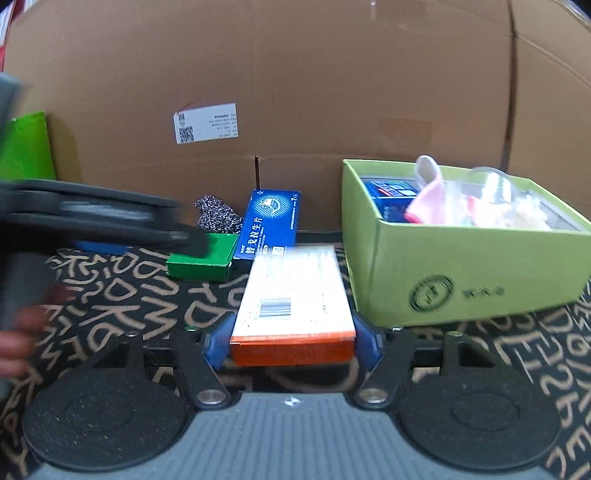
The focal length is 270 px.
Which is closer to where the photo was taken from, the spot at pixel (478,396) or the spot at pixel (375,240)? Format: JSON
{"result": "spot at pixel (478,396)"}
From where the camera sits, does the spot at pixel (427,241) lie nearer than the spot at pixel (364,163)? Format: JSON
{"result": true}
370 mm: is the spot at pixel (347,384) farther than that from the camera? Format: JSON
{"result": false}
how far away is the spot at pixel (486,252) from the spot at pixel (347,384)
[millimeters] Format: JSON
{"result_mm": 126}
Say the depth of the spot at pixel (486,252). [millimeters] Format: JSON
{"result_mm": 151}
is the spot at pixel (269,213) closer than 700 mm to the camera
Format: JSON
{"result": true}
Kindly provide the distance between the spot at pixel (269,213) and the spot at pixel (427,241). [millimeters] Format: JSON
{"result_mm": 181}
